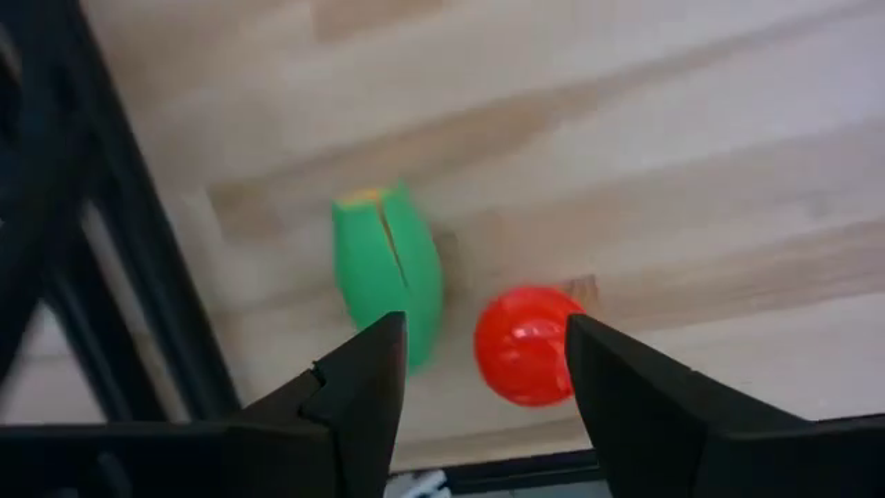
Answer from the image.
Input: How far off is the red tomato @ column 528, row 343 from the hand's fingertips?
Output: 9.2 centimeters
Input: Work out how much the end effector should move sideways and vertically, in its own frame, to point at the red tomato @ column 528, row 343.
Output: right 2.6 centimeters, down 4.9 centimeters
